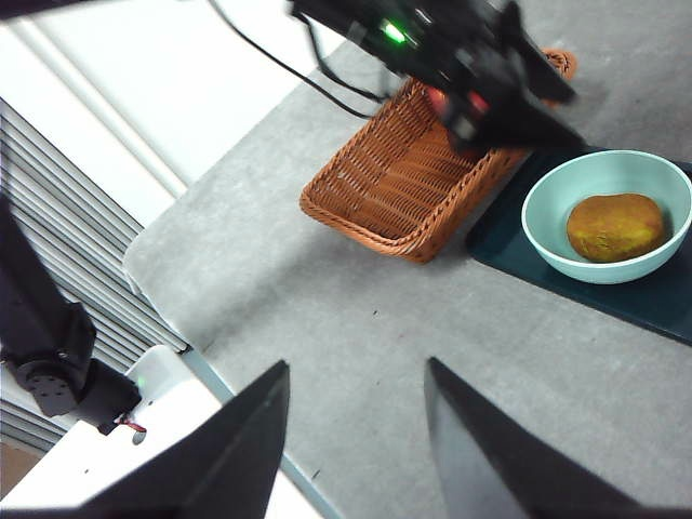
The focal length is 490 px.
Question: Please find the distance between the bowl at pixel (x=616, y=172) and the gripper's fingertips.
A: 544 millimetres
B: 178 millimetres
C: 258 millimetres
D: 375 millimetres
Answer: D

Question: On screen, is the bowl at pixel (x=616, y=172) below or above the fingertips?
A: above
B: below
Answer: A

